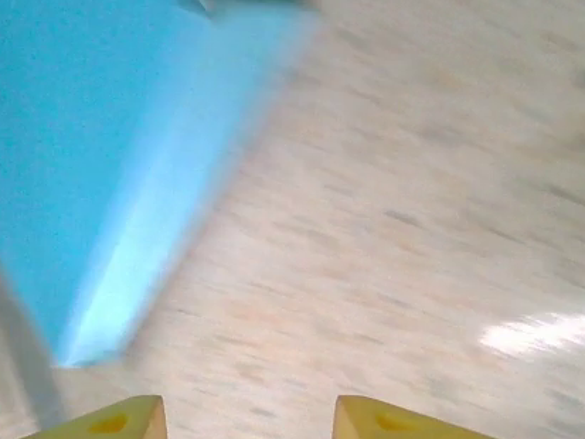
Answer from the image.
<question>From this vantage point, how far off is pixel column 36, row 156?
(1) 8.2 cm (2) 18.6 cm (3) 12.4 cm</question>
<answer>(2) 18.6 cm</answer>
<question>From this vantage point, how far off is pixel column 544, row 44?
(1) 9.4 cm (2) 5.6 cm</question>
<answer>(1) 9.4 cm</answer>
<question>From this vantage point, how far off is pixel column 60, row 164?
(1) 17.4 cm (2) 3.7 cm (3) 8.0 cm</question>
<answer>(1) 17.4 cm</answer>
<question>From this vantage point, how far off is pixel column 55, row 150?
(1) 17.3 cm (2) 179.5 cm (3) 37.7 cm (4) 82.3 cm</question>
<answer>(1) 17.3 cm</answer>
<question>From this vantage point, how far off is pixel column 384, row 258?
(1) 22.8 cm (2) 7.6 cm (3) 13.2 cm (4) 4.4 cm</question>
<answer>(3) 13.2 cm</answer>
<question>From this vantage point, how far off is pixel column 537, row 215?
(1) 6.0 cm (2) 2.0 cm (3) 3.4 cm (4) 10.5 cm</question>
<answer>(4) 10.5 cm</answer>
